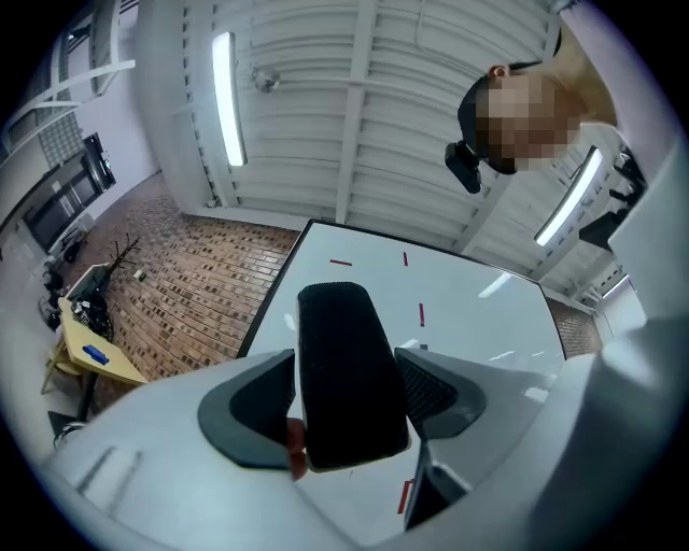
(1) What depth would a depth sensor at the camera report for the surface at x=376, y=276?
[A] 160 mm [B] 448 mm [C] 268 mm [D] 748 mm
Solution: [B]
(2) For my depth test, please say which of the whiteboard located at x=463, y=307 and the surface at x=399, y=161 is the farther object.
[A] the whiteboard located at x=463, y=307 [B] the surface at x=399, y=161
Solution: [B]
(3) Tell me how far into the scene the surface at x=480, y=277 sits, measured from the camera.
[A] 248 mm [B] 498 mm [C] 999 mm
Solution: [B]
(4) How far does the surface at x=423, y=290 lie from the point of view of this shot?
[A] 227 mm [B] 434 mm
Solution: [B]
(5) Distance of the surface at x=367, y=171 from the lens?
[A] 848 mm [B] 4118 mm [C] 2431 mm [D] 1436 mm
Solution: [D]
